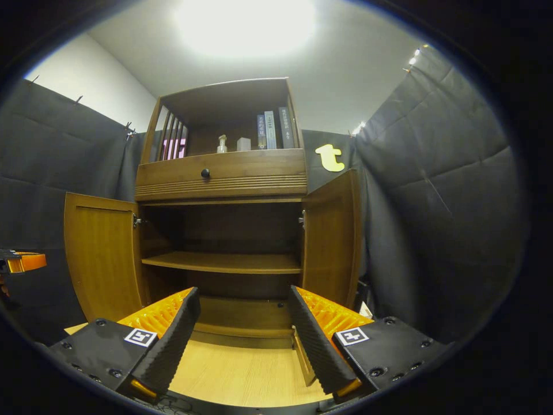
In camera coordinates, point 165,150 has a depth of six hundred seventy-seven millimetres.
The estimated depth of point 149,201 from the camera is four hundred eighty-nine millimetres.
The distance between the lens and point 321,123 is one thousand five hundred two millimetres.
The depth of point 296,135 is five hundred seventy-eight millimetres.
